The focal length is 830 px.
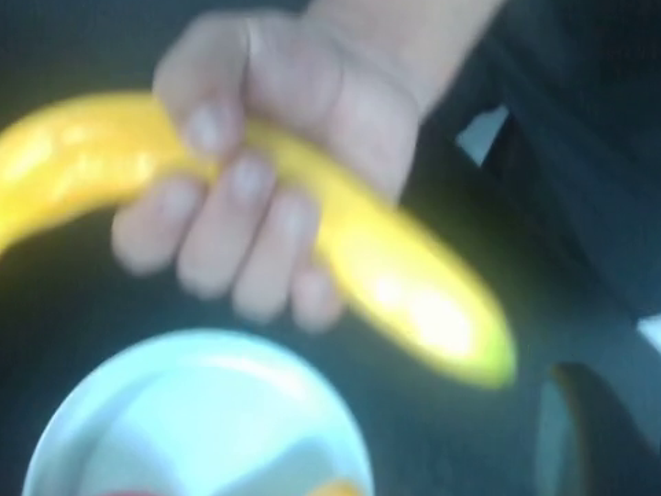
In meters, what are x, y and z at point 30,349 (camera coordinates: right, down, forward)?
(-0.167, 0.057, 0.466)

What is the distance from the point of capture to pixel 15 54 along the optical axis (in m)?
0.521

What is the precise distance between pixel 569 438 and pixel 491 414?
1.441 ft

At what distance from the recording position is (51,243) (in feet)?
1.604

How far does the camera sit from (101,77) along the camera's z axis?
531 millimetres

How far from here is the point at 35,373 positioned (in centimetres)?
46.3

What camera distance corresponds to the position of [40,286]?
479 mm

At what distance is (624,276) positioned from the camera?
573mm

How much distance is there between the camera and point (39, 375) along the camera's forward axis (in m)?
0.462

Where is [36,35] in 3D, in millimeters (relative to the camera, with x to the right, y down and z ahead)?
(-184, -133, 529)

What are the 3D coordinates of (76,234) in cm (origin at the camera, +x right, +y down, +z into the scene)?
(-15.0, -0.8, 49.4)

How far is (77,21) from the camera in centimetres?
53.9

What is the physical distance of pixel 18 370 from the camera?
46.1 cm
